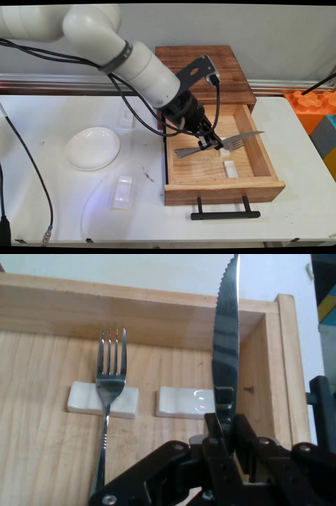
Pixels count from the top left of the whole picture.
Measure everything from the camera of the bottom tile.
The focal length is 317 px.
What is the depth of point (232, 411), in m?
0.178
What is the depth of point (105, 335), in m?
0.387
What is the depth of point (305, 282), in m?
0.482
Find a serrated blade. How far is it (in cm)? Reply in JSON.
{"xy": [226, 348], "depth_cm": 17.4}
